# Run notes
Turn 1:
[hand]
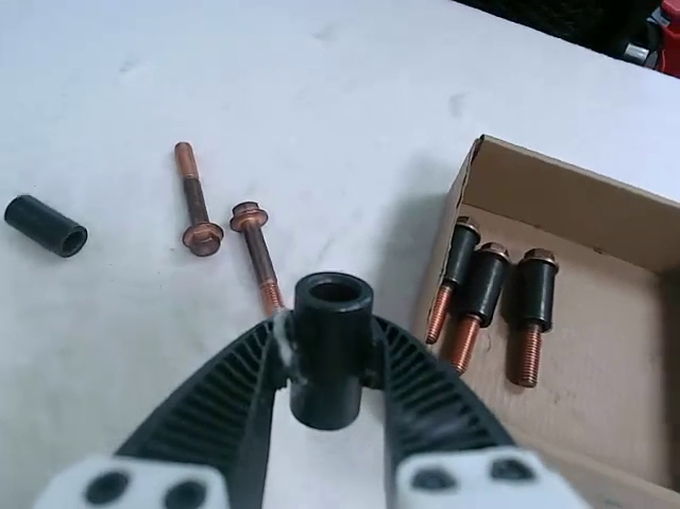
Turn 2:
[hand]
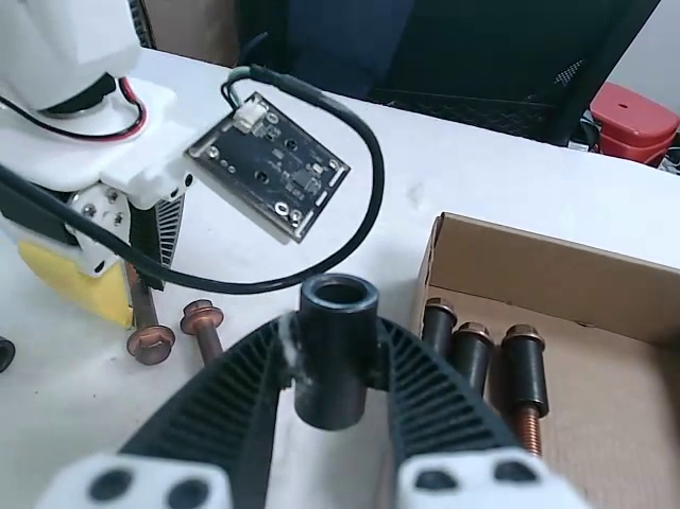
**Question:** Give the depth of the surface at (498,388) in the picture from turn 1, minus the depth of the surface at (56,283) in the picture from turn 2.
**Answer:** 4.5 centimeters

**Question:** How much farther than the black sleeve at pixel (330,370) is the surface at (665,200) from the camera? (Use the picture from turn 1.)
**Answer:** 11.7 centimeters

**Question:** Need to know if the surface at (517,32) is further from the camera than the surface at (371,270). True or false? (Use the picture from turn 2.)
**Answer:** True

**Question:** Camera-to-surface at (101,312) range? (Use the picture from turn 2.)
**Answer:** 20.5 centimeters

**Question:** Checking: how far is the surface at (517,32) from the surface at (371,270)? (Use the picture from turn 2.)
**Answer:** 36.3 centimeters

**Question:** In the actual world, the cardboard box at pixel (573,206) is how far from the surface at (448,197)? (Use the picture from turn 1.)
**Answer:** 6.7 centimeters

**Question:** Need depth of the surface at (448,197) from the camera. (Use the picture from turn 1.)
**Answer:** 28.0 centimeters

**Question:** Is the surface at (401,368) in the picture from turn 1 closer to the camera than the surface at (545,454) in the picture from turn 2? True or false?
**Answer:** True

